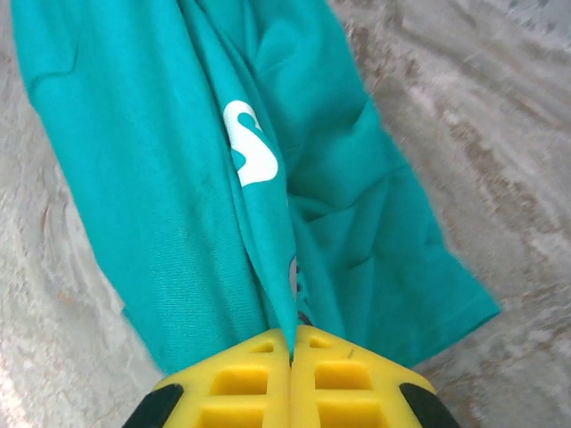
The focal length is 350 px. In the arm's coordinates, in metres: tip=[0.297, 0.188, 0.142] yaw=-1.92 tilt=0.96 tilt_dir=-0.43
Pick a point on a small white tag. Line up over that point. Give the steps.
Small white tag: at (250, 153)
Going straight down, the gripper lands at: (290, 346)
Offset right in the image ≈ -0.012 m
Offset up in the image ≈ 0.054 m
Image right, in the arm's axes = (cos(yaw), sin(yaw)) = (cos(-1.92), sin(-1.92)) = (-0.342, -0.940)
Image up, in the arm's axes = (-sin(yaw), cos(yaw)) = (0.940, -0.342)
Move = offset right × image right + offset up × image up = -0.012 × (-0.342, -0.940) + 0.054 × (0.940, -0.342) = (0.055, -0.007) m
New position = tip + move = (0.297, 0.188) + (0.055, -0.007) = (0.352, 0.181) m
Distance to move = √(0.055² + (-0.007)²) = 0.055 m
Lined up before the move (within 0.02 m)? 0.055 ≥ 0.02, so no
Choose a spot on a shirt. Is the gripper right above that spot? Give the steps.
Shirt: at (178, 178)
Going straight down, the gripper lands at: (290, 346)
Offset right in the image ≈ -0.036 m
Offset up in the image ≈ 0.051 m
Image right, in the arm's axes = (cos(yaw), sin(yaw)) = (cos(-1.92), sin(-1.92)) = (-0.342, -0.940)
Image up, in the arm's axes = (-sin(yaw), cos(yaw)) = (0.940, -0.342)
Move = offset right × image right + offset up × image up = -0.036 × (-0.342, -0.940) + 0.051 × (0.940, -0.342) = (0.060, 0.016) m
New position = tip + move = (0.297, 0.188) + (0.060, 0.016) = (0.357, 0.204) m
Distance to move = √(0.060² + 0.016²) = 0.062 m
Lined up (within 0.02 m)? 0.062 ≥ 0.02, so no
